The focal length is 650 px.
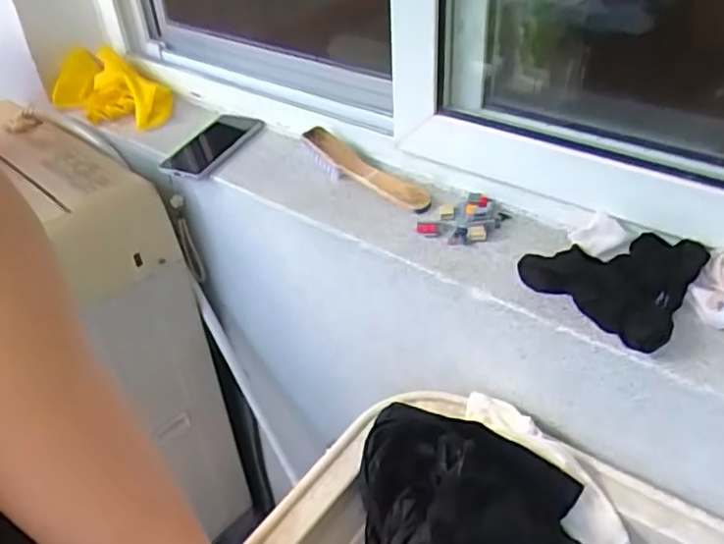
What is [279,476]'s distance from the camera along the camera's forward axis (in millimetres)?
1042

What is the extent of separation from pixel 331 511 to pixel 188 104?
695mm

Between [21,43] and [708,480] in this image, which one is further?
[21,43]

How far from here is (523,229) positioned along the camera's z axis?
0.738 meters

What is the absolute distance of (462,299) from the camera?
67.7 centimetres

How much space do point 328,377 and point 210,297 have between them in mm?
238

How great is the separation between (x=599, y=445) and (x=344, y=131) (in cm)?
50.3

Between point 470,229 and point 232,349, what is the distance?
1.602 feet

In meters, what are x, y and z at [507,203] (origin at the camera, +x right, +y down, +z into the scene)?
(0.170, -0.080, 0.756)

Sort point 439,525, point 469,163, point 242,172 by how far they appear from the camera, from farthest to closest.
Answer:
point 242,172 > point 469,163 > point 439,525

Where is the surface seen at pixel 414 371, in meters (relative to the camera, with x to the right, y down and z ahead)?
(0.065, 0.123, 0.797)

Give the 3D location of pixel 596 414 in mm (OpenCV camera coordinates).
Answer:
(235, 143, 648)

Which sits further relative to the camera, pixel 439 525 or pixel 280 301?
pixel 280 301

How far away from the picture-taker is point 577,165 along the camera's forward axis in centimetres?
65.3

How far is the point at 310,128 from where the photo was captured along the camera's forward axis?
87.3 centimetres

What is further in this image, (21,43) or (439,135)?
(21,43)

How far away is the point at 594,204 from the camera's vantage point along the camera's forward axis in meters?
0.674

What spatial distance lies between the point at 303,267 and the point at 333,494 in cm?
30.4

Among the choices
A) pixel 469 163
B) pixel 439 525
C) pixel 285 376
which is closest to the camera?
pixel 439 525

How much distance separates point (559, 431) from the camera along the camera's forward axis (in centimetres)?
68.5

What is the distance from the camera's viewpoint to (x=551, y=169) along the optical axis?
2.218 feet

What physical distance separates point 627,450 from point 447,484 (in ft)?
0.693

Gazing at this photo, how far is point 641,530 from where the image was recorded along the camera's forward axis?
0.602m
